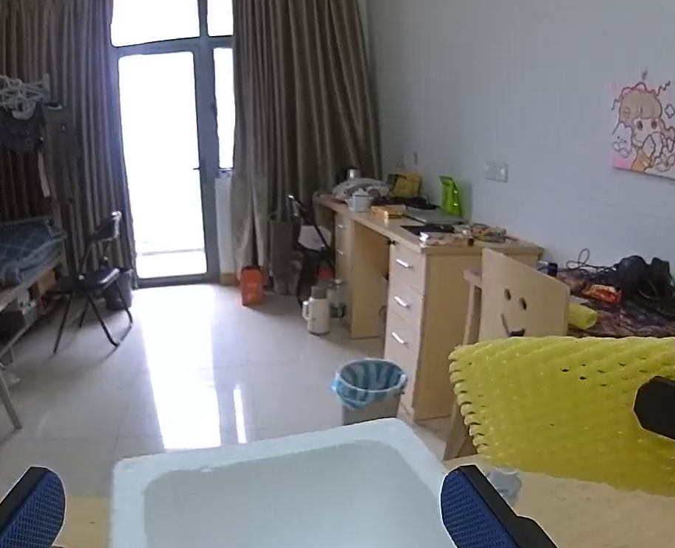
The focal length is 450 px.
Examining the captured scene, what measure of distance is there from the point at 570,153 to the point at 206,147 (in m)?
2.726

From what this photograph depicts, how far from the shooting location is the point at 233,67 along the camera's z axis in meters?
3.169

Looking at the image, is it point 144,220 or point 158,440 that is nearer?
point 158,440

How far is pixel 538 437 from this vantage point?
0.551 feet

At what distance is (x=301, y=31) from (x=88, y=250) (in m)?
2.291

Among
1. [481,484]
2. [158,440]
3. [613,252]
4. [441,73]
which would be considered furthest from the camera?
[441,73]

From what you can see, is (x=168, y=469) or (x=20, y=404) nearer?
(x=168, y=469)

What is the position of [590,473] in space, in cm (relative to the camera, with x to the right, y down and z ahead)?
(10.6, 7.4, 15.0)

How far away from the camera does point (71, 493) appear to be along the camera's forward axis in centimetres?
122.7

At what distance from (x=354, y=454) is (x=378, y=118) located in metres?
3.513

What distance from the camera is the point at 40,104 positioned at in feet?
6.996

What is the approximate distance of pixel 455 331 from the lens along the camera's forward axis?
171.4 centimetres

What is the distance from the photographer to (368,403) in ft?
5.032

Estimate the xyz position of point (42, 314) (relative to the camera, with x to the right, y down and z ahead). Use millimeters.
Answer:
(-2012, 229, 2639)

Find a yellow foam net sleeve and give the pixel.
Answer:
[558,406]

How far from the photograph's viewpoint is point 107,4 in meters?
2.775

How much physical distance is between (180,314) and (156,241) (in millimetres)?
880

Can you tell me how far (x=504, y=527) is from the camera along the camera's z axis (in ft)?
0.257
